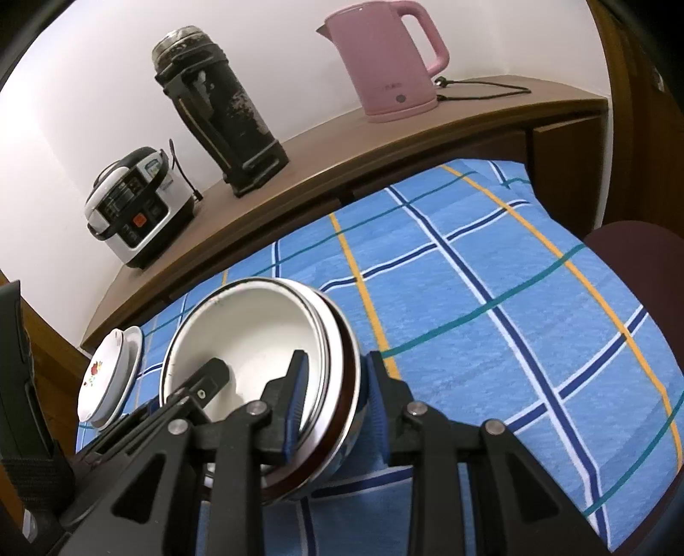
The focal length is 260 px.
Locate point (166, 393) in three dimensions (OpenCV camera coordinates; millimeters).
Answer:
(-101, 61, 126)

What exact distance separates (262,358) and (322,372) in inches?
2.95

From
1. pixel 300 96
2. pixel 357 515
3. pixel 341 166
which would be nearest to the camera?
pixel 357 515

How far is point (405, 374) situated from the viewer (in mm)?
154

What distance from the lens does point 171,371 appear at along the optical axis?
13.4 centimetres

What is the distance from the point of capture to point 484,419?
11.5 cm

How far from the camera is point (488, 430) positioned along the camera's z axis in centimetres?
6.2

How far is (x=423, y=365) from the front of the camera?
15.3 cm

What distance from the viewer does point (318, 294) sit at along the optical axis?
127mm

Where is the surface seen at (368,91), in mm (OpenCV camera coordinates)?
(58, -342, 346)

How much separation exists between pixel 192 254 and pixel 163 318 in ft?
0.36

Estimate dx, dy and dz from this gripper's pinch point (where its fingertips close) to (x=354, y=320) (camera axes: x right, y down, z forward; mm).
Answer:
(14, -16, 69)

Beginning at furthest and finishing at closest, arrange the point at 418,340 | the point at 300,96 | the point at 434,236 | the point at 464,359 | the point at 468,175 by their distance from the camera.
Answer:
the point at 300,96 → the point at 468,175 → the point at 434,236 → the point at 418,340 → the point at 464,359

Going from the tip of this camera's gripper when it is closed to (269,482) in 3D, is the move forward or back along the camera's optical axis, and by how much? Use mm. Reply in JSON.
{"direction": "back", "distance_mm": 53}

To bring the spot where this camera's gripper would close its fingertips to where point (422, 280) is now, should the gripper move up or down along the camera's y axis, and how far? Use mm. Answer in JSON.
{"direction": "up", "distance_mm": 46}

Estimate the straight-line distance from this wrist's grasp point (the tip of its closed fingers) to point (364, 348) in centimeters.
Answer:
5.2

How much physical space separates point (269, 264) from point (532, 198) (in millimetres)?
336

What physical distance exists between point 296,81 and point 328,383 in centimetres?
70.7

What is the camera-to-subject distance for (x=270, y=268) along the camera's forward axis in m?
0.29

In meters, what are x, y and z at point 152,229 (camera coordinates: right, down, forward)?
(-0.332, -0.115, 0.385)

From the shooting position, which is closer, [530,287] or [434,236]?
[530,287]

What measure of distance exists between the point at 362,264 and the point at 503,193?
16.7 centimetres

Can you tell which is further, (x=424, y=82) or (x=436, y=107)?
(x=436, y=107)

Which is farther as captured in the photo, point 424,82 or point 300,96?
point 300,96

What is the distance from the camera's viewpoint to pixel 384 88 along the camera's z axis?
32.8 centimetres

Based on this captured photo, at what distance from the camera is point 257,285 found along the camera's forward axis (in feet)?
0.46

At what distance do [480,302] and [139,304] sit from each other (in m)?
0.51
